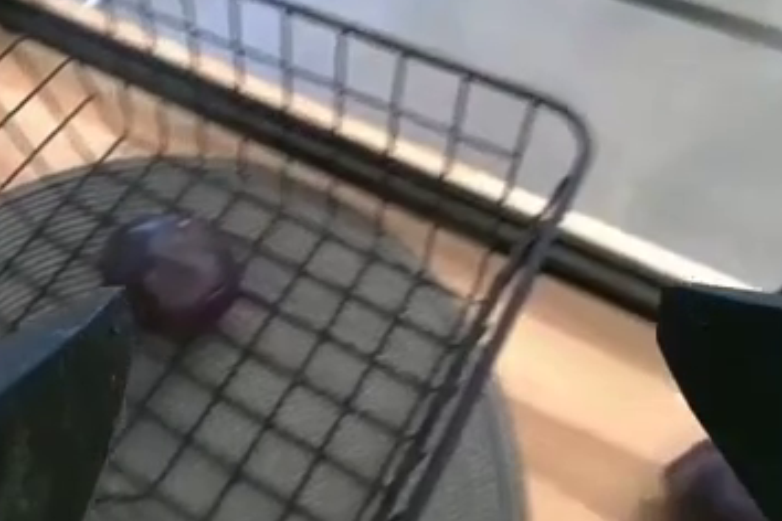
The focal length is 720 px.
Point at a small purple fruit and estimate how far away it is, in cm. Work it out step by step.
Location: (173, 272)
Edges: (135, 219), (220, 318)
Size in the image = sqrt((220 - 135)^2 + (318 - 219)^2) = 130 px
Physical size: about 6.3 cm
Depth = focal length * physical size / size in the image = 720 * 6.3 / 130 = 34.9 cm
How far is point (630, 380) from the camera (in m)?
0.340
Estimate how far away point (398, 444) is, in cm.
32.9
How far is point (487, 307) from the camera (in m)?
0.353
